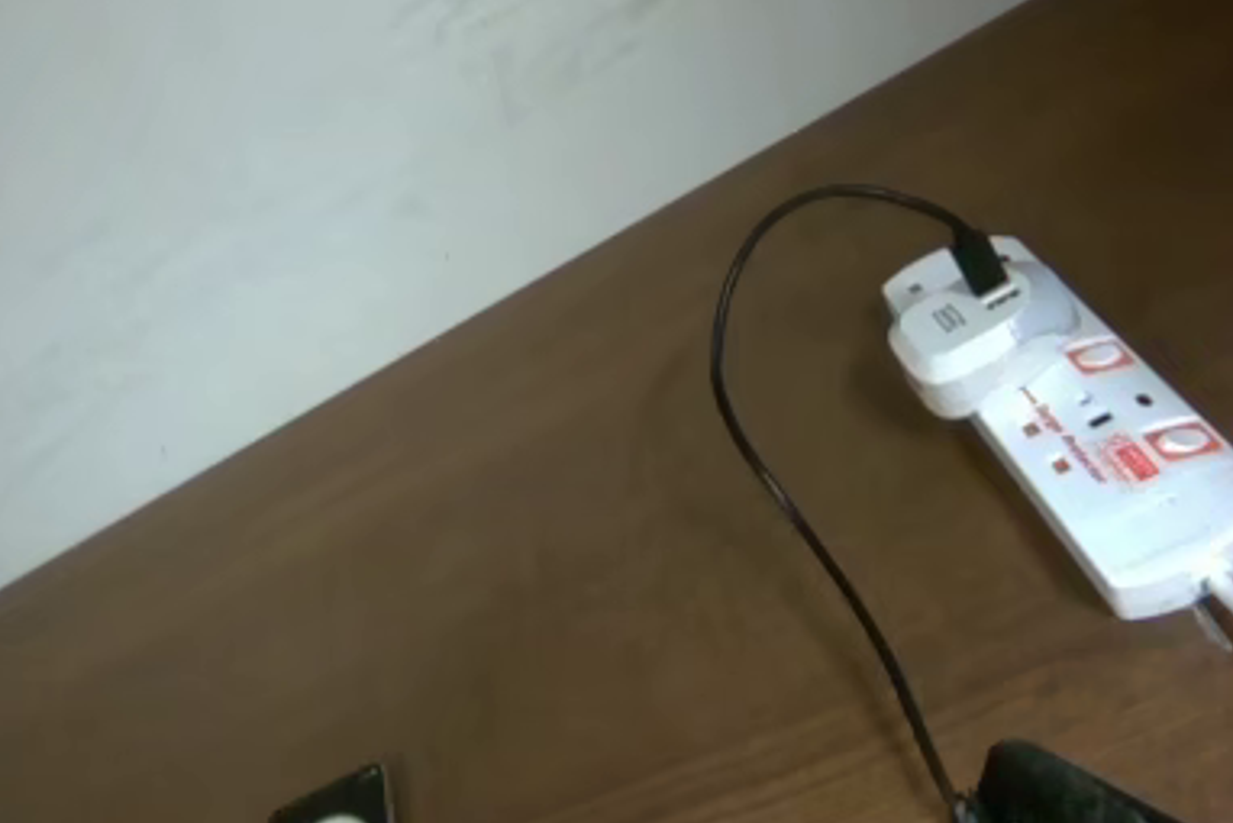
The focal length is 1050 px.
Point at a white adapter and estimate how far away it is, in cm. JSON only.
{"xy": [1157, 501], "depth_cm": 37.6}
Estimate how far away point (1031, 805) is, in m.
0.084
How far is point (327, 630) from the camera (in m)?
0.609
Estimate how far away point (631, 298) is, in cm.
67.1
